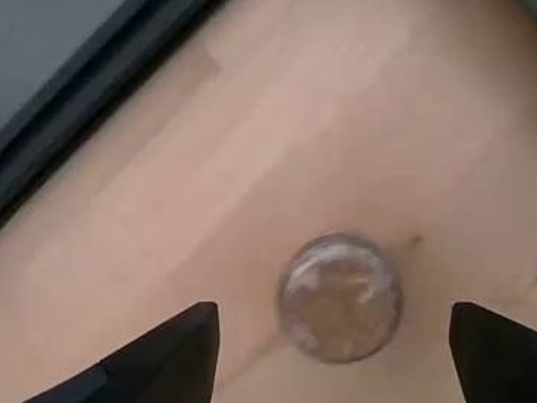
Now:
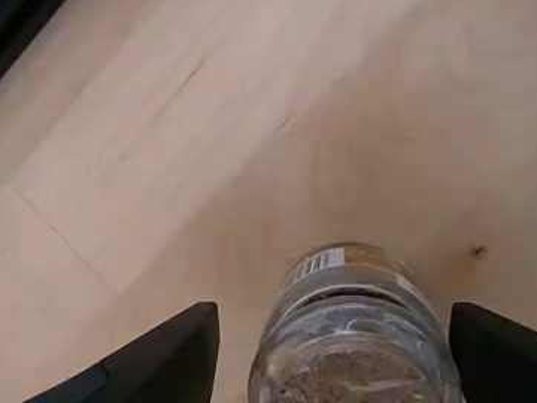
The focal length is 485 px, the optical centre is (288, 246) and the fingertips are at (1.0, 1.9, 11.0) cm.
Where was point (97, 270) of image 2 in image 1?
[155, 256]
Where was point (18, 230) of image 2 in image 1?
[102, 228]
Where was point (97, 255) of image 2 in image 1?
[156, 245]
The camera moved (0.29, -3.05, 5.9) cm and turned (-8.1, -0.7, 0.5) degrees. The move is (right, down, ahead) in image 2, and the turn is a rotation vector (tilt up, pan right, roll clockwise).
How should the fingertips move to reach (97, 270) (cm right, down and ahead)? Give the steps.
Same point in image 1: (155, 256)
Lens distortion: small
With the camera's turn undone = (155, 256) rotated by (8.1, 0.7, -0.5) degrees = (160, 188)
Parallax in y = 188 - 270 = -82 px
Pixels from centre = 188 - 246 = -58 px
Depth = (focal length * move down - pixels from centre * move ahead) / parallax = (485 * (-3.05) - (-58) * 5.9) / (-82) = (-1479.25 - (-342.2)) / (-82) = -1137.05 / (-82) = 13.9 cm
Right of the camera = (x - centre x) * depth / focal length = (97 - 288) * 13.9 / 485 = -5.5 cm
Down from the camera = (y - centre y) * depth / focal length = (270 - 246) * 13.9 / 485 = 0.7 cm
Offset = (right, down, depth) - fingertips = (-5.5, 0.7, 13.9) - (1.0, 1.9, 11.0) = (-6.5, -1.2, 2.9) cm
Between the fingers? no
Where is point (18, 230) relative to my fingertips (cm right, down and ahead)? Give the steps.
Same point in image 1: (102, 228)
Lens distortion: small
With the camera's turn undone = (102, 228) rotated by (8.1, 0.7, -0.5) degrees = (106, 160)
Parallax in x = 106 - 18 = 88 px
Pixels from centre = 106 - 288 = -182 px
Depth = (focal length * move right - pixels from centre * move ahead) / parallax = (485 * 0.29 - (-182) * 5.9) / 88 = (140.65 - (-1073.8)) / 88 = 1214.45 / 88 = 13.8 cm
Right of the camera = (x - centre x) * depth / focal length = (18 - 288) * 13.8 / 485 = -7.7 cm
Down from the camera = (y - centre y) * depth / focal length = (230 - 246) * 13.8 / 485 = -0.5 cm
Offset = (right, down, depth) - fingertips = (-7.7, -0.5, 13.8) - (1.0, 1.9, 11.0) = (-8.7, -2.4, 2.8) cm
Between the fingers? no
